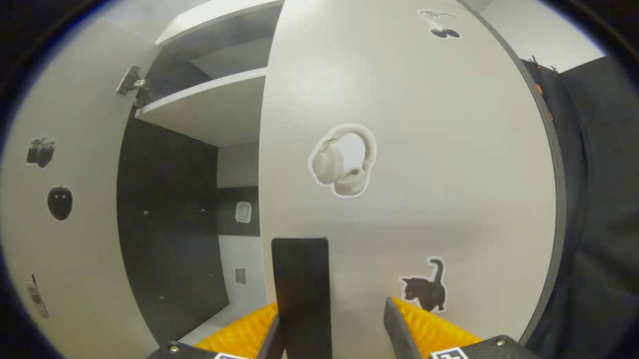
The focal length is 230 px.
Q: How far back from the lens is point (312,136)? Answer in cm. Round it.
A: ~16 centimetres
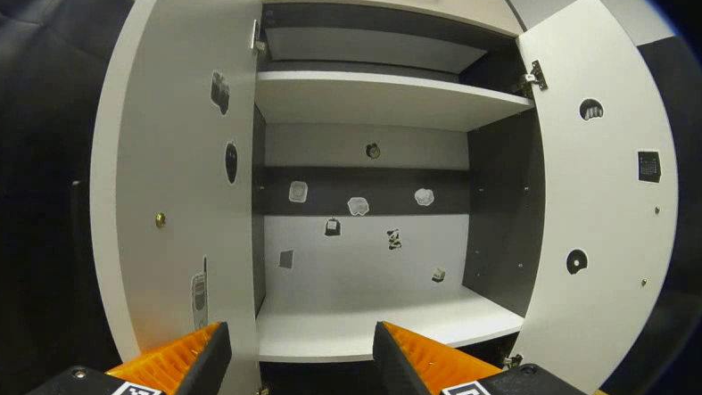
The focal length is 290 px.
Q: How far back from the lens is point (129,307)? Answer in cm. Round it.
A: ~7 centimetres
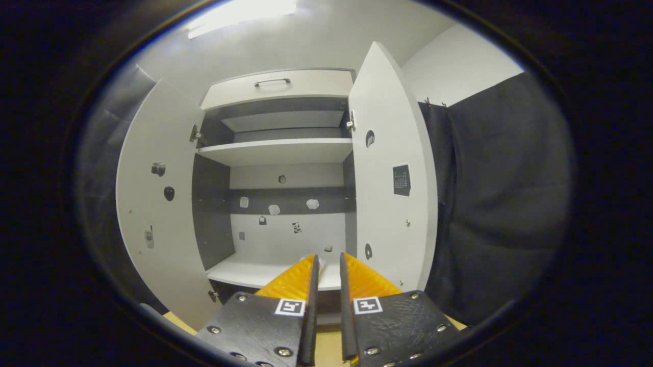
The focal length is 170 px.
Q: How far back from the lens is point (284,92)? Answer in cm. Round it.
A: ~41 centimetres
